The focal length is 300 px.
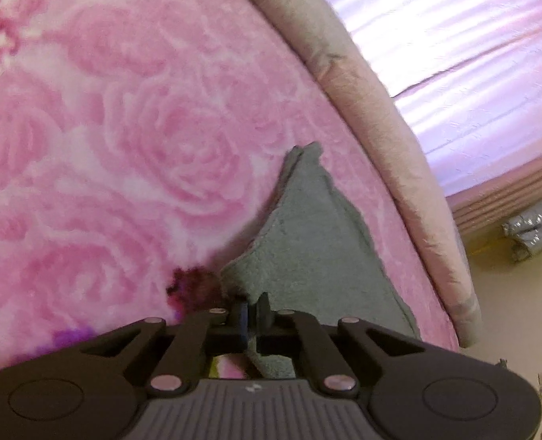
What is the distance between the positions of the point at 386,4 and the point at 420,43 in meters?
0.29

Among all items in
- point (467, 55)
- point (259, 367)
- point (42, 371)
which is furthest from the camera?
point (467, 55)

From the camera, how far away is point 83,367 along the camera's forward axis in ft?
0.18

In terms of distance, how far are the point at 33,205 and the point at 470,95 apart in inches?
79.38

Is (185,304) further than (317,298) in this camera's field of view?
No

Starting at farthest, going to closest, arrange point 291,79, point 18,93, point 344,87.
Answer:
point 344,87, point 291,79, point 18,93

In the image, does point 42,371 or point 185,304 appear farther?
point 185,304

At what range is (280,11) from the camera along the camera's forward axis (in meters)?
0.52

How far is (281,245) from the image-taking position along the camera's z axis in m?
0.23

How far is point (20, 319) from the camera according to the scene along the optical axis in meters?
0.08

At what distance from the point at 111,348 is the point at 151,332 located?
1.4cm

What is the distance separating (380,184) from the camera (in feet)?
2.18

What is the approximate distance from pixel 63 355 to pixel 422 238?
0.83 m

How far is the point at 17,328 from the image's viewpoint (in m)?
0.08

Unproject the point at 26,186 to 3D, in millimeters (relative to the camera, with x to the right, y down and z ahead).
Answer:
(-110, -17, 101)

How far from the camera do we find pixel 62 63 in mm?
134

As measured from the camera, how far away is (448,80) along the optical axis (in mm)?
1410

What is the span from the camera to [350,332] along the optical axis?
0.279 feet

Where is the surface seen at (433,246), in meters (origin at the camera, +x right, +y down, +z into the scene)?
(0.460, 0.071, 0.754)

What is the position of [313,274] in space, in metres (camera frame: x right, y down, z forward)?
(0.037, 0.047, 0.253)

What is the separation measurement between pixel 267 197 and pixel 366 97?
0.48 metres

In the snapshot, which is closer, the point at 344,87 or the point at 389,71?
the point at 344,87

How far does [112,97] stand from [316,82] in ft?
1.76
